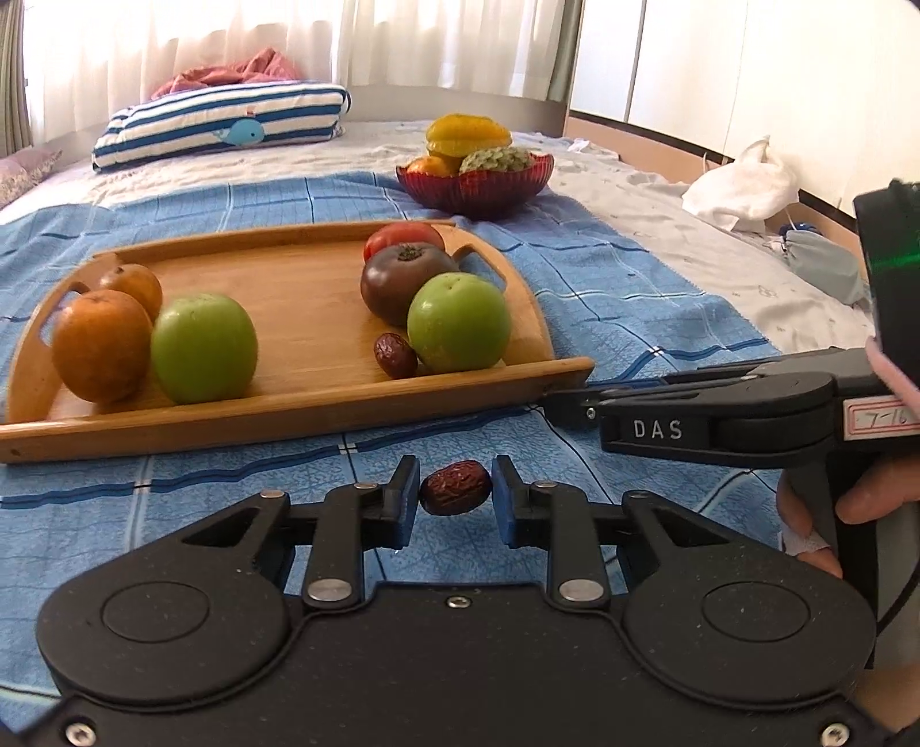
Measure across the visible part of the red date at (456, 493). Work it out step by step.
Real size ~ 1.7 cm
Edges: (444, 468), (466, 513)
Size in pixels = sqrt((466 - 444)**2 + (513 - 468)**2) = 50 px
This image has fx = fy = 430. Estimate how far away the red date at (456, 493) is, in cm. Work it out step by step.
Distance from the camera = focal length * real size / size in pixels = 430 * 1.7 / 50 = 14.6 cm
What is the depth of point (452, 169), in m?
0.535
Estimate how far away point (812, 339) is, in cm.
36.9
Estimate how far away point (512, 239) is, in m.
0.449
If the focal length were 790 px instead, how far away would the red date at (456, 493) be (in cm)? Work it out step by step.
Distance from the camera = focal length * real size / size in pixels = 790 * 1.7 / 50 = 26.9 cm
